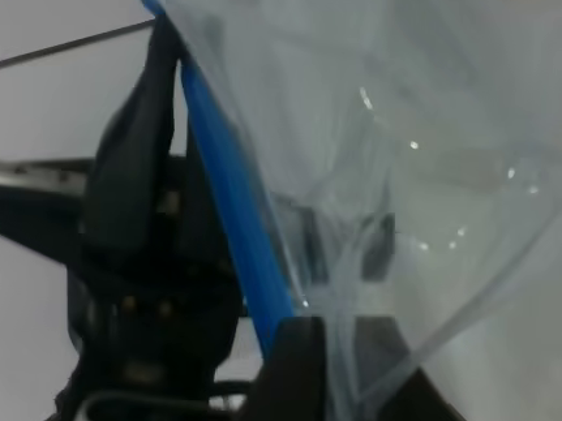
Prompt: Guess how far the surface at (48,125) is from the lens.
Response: Approximately 64.2 cm.

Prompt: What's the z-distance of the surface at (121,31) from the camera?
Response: Approximately 62.5 cm.

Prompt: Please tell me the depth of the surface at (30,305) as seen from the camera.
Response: Approximately 68.2 cm.

